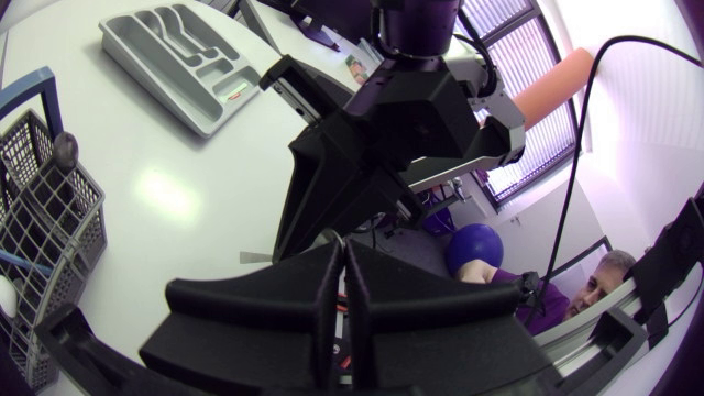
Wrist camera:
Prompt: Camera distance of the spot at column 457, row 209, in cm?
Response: 308 cm

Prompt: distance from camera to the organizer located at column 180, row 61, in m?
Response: 0.36 m

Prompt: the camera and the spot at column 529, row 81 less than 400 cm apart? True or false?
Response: true

